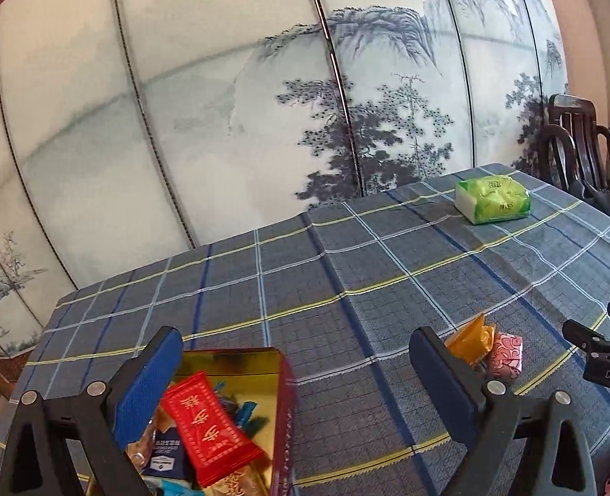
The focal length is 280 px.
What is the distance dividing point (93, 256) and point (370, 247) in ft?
2.654

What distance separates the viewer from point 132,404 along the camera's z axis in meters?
0.060

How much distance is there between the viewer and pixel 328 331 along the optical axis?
0.319 m

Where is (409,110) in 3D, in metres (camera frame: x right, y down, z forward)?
(0.306, -0.398, 0.700)

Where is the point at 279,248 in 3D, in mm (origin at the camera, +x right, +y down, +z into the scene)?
(-47, 0, 516)

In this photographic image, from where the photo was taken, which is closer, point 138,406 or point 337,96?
point 138,406

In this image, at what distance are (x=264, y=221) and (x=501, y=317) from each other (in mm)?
630

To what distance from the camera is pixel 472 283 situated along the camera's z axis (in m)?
0.320

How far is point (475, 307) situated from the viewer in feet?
0.940

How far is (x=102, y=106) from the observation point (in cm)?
51.3

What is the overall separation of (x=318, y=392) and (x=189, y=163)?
61.7 centimetres

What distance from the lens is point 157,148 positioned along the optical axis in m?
0.608

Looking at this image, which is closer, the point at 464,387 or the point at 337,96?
the point at 464,387

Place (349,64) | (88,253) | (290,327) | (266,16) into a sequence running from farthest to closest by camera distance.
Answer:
(88,253), (349,64), (266,16), (290,327)

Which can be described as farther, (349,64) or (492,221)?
(349,64)

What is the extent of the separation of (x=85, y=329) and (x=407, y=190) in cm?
76.4

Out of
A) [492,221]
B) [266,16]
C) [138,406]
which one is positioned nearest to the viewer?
[138,406]

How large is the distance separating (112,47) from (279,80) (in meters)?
0.467

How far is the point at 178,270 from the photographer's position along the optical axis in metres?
0.531

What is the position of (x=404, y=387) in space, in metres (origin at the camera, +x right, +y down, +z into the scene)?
(0.096, 0.133, 0.231)

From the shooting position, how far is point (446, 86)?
695mm

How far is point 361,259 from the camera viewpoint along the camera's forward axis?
0.426 metres

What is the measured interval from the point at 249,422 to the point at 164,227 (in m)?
0.630
